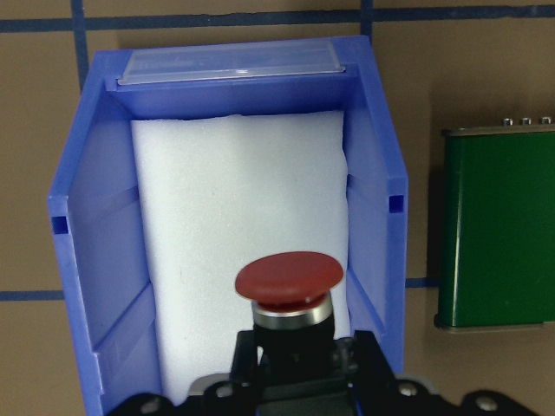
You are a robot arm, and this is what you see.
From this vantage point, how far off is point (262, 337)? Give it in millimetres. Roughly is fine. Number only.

149

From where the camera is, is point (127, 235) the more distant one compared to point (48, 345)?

no

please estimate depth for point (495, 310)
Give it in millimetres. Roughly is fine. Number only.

317

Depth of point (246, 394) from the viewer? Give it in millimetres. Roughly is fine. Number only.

111

